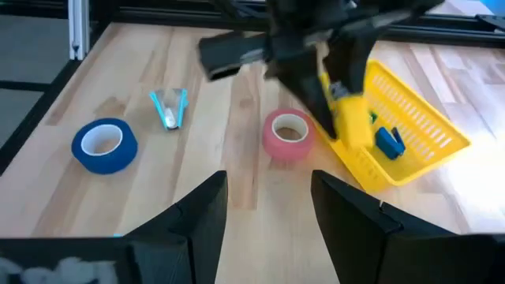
In the left-right direction, the yellow bin @ (410,125) is displaced from the claw by 0.177 m to the right.
Depth-wise, along the approach, the yellow bin @ (410,125) lies in front of the fingers by 0.193 m.
